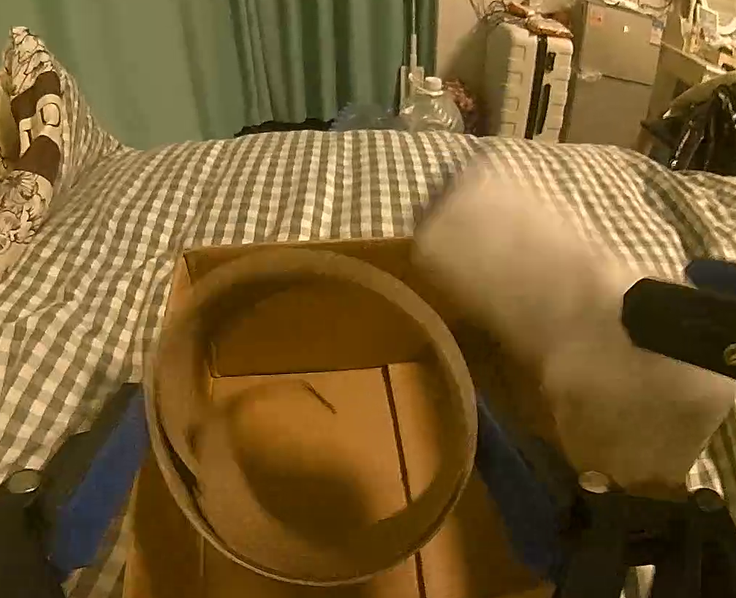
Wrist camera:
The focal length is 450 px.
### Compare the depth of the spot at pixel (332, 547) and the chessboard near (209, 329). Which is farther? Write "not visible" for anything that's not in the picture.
not visible

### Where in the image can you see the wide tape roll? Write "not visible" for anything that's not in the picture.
(180, 390)

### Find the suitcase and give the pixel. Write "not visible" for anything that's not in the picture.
(530, 76)

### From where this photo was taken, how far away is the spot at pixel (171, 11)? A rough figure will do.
42 in

